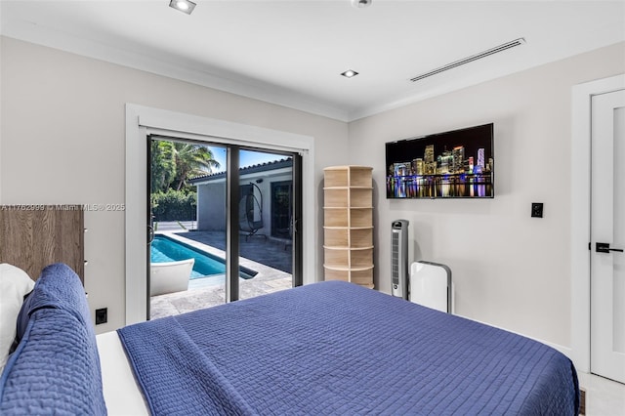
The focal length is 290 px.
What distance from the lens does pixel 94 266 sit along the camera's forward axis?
2.32 metres

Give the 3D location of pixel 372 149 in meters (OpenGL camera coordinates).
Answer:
(0.79, 0.76, -3.87)

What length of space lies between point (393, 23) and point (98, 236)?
2.75m

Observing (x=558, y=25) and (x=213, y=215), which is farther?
(x=213, y=215)

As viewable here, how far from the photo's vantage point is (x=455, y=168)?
2.90 metres

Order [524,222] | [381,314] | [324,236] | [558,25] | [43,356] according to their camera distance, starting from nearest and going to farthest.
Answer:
1. [43,356]
2. [381,314]
3. [558,25]
4. [524,222]
5. [324,236]

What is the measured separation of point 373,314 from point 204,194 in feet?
7.04

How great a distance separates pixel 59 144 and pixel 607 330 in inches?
170

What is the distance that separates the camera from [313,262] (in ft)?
12.3

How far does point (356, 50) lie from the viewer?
8.04 ft

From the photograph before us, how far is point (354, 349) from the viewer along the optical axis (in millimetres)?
1273

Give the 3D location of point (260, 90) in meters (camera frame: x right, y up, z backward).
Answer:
(-0.57, 1.28, -3.21)

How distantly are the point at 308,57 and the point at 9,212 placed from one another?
239 centimetres

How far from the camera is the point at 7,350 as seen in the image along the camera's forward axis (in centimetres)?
81

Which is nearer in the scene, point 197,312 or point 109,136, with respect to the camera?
point 197,312

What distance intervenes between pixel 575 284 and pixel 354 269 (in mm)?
1956

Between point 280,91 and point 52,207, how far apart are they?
2.33m

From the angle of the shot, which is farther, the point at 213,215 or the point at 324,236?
the point at 324,236

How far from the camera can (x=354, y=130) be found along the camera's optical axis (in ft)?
13.4

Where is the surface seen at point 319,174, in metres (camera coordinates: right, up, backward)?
(0.10, 0.44, -3.84)

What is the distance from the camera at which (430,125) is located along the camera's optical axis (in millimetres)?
3266

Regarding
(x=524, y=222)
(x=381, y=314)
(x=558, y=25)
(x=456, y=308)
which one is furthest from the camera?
(x=456, y=308)

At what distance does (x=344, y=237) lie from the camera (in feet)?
11.7
